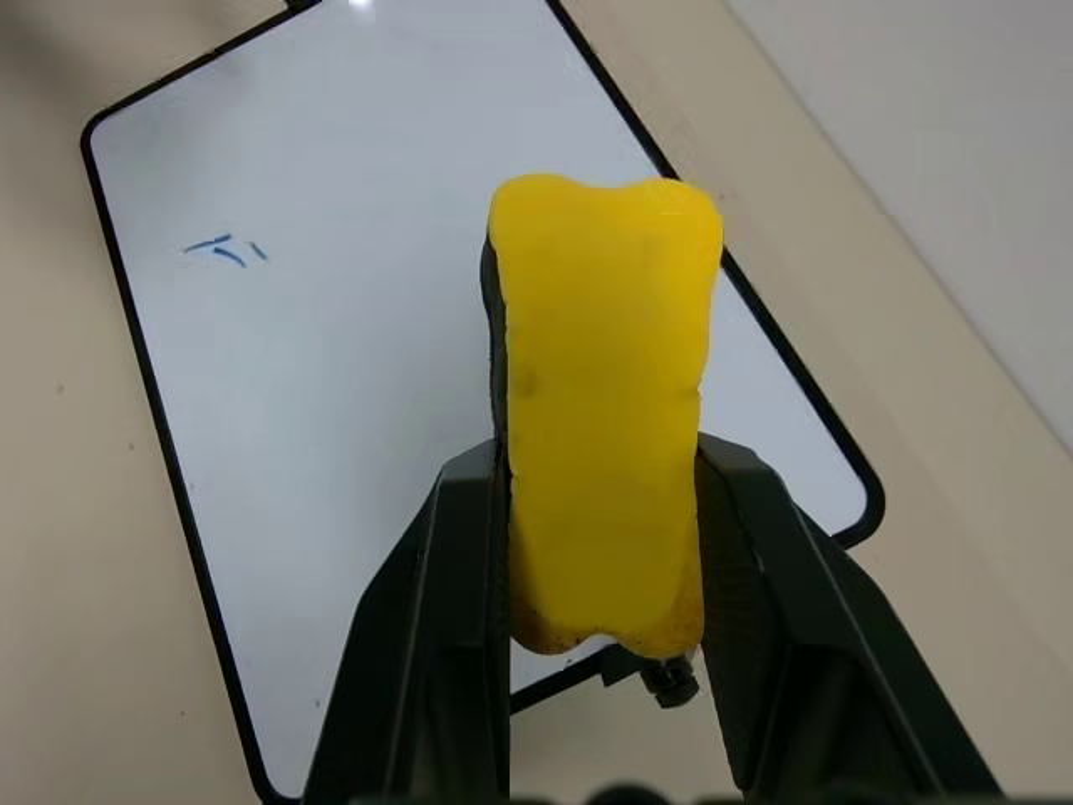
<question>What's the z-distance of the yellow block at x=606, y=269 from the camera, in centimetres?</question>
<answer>The camera is 9 centimetres from the yellow block at x=606, y=269.</answer>
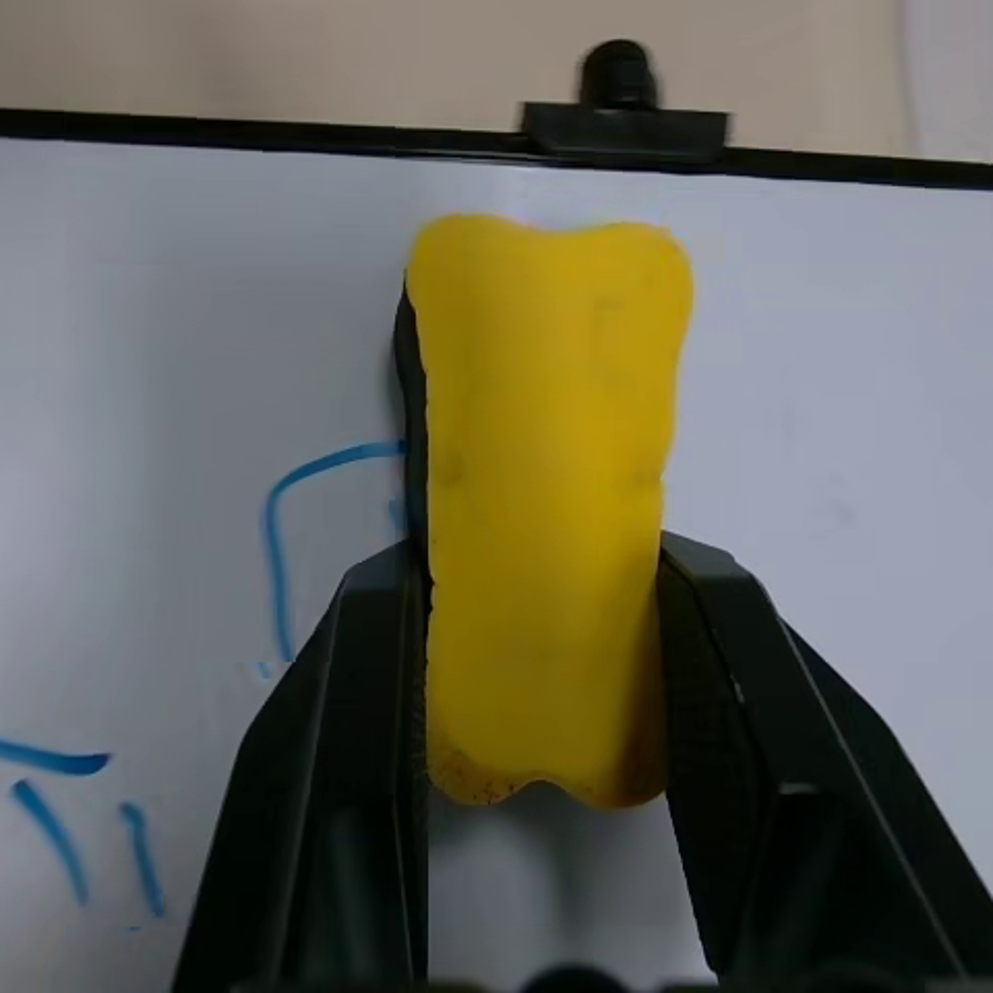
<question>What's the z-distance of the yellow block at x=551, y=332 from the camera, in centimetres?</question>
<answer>The camera is 9 centimetres from the yellow block at x=551, y=332.</answer>
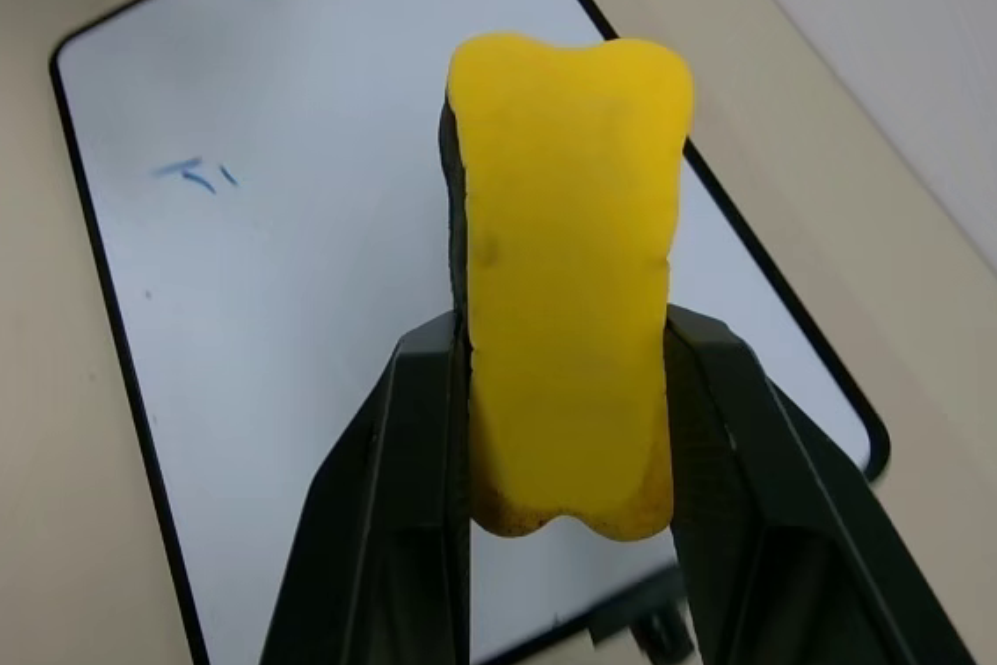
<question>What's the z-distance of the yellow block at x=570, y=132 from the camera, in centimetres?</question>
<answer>The camera is 9 centimetres from the yellow block at x=570, y=132.</answer>
